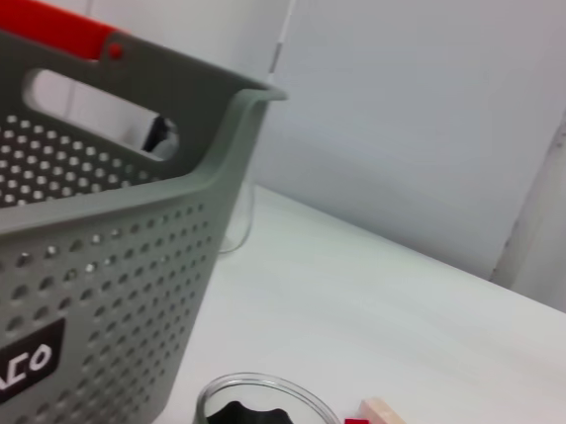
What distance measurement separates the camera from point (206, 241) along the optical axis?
28.6 cm

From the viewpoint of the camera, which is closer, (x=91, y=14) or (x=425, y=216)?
(x=91, y=14)

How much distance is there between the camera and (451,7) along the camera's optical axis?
77.4cm

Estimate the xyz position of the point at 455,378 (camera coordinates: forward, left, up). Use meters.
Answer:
(0.498, -0.142, -0.137)

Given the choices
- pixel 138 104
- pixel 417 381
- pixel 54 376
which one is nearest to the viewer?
pixel 54 376

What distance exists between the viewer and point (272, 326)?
486 mm

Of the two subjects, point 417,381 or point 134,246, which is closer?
point 134,246

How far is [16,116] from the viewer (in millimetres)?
386

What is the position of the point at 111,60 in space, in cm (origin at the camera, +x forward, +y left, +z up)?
(35.7, 10.0, 8.9)

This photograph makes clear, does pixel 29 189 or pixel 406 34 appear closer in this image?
pixel 29 189

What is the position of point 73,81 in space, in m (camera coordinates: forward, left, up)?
(0.532, 0.182, 0.114)

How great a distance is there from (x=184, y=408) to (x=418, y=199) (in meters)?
0.55

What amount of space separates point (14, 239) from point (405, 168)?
715mm

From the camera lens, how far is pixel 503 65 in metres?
0.77

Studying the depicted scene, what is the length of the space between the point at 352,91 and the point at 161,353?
2.005 ft

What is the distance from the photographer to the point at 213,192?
0.881 ft

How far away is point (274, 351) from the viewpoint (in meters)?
0.45

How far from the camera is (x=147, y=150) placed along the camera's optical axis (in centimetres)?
62.4

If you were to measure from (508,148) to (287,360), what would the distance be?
488 millimetres

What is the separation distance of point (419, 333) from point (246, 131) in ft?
1.17

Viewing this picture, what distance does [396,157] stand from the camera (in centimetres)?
83.1

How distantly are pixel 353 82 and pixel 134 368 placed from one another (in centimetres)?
63.8

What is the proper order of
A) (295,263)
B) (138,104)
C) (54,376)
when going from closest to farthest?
1. (54,376)
2. (138,104)
3. (295,263)
